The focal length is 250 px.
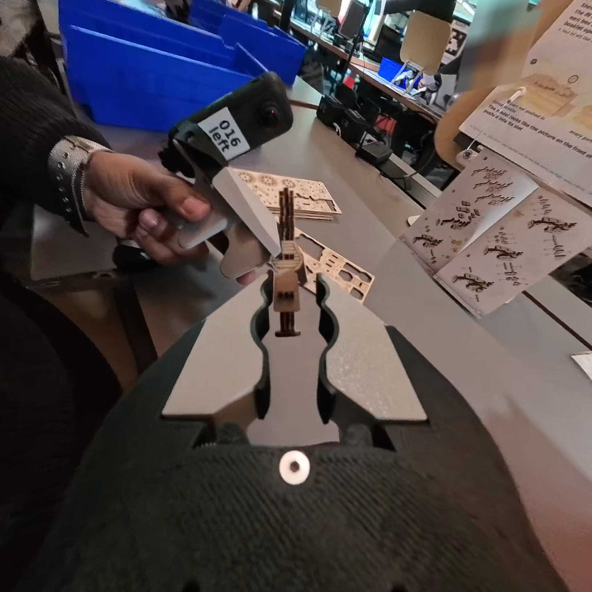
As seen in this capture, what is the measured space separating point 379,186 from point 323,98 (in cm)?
35.1

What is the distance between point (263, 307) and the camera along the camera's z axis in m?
0.103

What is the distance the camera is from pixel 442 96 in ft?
5.636

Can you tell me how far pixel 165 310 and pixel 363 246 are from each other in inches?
11.41

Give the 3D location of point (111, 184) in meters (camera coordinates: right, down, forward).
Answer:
(-0.134, -0.081, 0.180)

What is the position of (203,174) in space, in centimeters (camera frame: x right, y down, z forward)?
(-6.2, -8.2, 16.8)

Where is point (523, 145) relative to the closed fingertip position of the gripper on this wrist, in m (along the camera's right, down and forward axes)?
(0.303, -0.186, 0.178)

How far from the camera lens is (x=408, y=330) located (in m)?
0.302

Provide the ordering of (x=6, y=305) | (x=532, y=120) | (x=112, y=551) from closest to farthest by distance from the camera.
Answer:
(x=112, y=551), (x=6, y=305), (x=532, y=120)

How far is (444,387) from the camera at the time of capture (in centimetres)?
7.1

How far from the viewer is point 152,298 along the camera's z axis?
0.730 ft

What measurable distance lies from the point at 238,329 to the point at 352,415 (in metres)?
0.048

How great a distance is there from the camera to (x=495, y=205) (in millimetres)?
338

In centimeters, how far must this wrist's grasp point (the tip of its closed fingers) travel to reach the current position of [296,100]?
82.6

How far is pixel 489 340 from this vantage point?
33.8 centimetres

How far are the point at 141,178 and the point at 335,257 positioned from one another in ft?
0.772

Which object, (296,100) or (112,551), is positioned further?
(296,100)

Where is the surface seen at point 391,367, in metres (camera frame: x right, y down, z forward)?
(0.029, 0.022, 0.076)

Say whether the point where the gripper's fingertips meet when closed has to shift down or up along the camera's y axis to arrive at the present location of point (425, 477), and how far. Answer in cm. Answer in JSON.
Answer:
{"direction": "down", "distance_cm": 5.0}

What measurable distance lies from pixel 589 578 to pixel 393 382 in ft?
0.989

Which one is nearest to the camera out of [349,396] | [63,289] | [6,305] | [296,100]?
[349,396]

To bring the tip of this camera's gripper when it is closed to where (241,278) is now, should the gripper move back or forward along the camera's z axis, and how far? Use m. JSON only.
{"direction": "forward", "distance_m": 0.063}

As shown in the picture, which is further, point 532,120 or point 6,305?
point 532,120

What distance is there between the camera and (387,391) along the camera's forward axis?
6.9 cm

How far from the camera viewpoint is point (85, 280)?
0.230 meters

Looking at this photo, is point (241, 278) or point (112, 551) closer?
point (112, 551)

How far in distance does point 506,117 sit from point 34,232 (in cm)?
58.8
